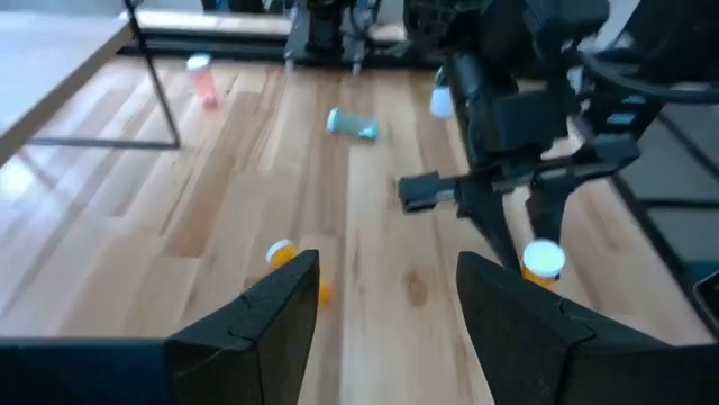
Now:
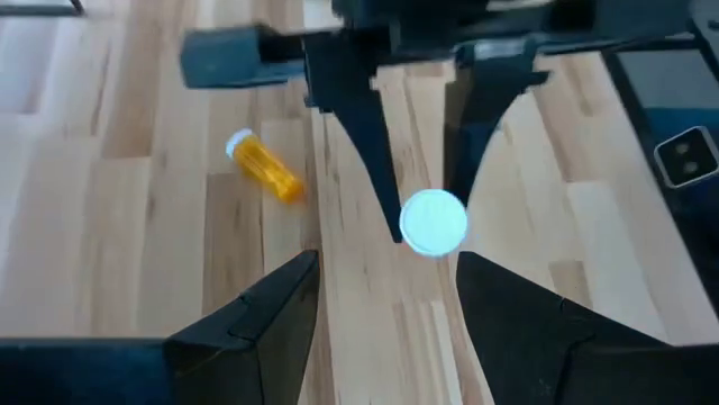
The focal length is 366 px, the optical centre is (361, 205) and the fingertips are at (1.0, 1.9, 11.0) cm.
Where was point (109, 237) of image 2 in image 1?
[149, 319]
